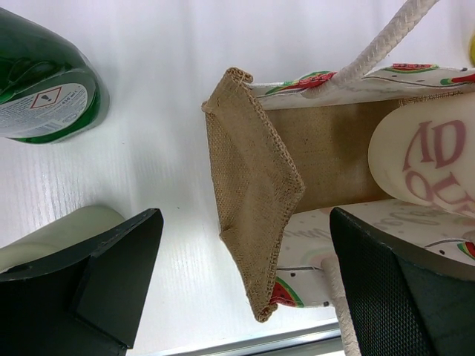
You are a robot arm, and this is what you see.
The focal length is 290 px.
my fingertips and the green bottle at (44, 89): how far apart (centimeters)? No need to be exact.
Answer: 13 cm
